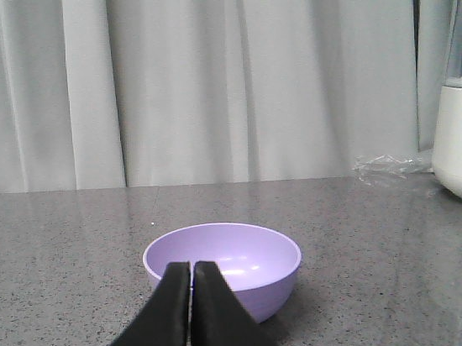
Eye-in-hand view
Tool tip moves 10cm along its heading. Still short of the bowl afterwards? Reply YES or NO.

YES

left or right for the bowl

To reach the bowl, the hand has to go right.

